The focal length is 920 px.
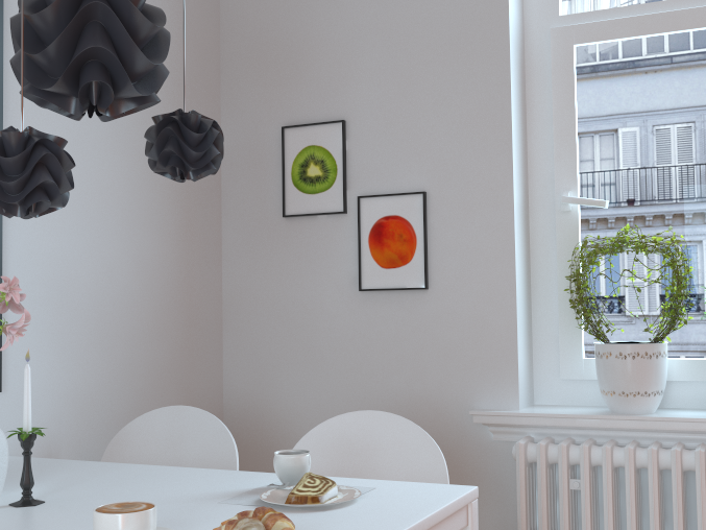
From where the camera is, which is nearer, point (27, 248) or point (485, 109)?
point (27, 248)

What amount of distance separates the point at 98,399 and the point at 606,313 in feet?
5.24

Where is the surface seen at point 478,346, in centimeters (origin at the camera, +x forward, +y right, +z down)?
(295, 40, 26)

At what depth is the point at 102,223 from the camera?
2808 mm

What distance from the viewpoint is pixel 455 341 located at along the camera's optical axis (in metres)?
2.99

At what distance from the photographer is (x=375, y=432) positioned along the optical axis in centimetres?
235

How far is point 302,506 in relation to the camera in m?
1.67

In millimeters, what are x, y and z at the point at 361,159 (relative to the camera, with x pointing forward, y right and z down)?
(3155, 29, -362)

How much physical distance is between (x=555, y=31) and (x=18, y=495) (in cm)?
216

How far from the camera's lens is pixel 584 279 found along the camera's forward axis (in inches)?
111

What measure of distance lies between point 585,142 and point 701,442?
1008mm

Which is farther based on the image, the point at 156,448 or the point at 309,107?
the point at 309,107

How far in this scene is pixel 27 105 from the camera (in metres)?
2.55

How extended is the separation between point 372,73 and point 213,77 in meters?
0.62

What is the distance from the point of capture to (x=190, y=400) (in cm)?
318

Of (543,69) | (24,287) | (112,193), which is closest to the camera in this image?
(24,287)

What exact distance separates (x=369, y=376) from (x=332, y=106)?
94cm

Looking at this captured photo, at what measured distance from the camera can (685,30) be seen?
2870 mm

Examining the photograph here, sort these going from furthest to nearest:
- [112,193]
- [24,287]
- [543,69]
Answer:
[543,69] → [112,193] → [24,287]

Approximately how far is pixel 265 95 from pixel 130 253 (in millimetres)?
799

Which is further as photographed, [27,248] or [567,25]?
[567,25]

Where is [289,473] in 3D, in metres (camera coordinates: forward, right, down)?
(1.85, -0.13, 0.42)

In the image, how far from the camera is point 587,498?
8.71 ft
